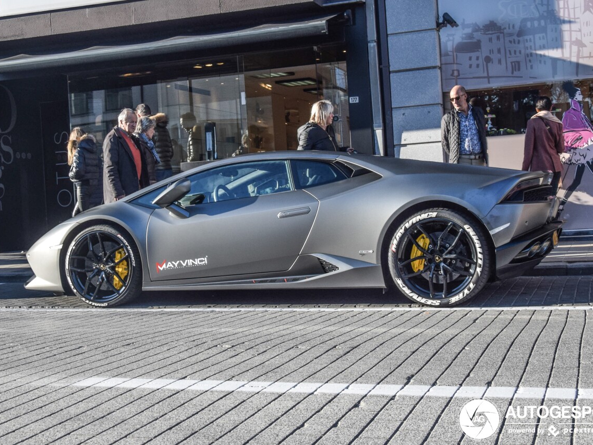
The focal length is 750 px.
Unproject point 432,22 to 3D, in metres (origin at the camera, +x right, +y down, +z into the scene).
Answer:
(2.13, -3.14, 11.83)

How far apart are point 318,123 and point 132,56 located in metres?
5.22

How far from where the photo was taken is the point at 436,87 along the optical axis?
38.9 feet

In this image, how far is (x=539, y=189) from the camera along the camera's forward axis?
616cm

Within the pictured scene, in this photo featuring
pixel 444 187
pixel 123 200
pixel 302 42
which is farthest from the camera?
pixel 302 42

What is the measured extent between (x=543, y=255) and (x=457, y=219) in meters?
0.91

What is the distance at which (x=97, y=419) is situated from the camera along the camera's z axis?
323cm

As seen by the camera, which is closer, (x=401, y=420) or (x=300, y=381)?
(x=401, y=420)

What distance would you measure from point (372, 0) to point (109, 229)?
7126 mm

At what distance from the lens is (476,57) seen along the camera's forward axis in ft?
38.4

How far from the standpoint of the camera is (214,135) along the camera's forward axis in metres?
13.3

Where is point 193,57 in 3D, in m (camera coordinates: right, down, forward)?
(-1.81, -2.91, 13.22)

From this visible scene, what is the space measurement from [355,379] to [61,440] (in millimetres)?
1431

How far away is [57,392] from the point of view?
3718 mm

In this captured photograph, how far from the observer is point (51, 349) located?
190 inches

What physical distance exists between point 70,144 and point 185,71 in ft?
11.8

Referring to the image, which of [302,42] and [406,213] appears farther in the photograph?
[302,42]

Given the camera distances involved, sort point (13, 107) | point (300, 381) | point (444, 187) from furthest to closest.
point (13, 107), point (444, 187), point (300, 381)

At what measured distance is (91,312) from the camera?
6618mm

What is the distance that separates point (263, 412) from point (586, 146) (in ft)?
30.2

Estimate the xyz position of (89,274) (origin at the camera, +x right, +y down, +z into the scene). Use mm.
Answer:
(-1910, 478, 6941)

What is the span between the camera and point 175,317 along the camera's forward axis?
608 centimetres

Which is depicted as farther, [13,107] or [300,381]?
[13,107]
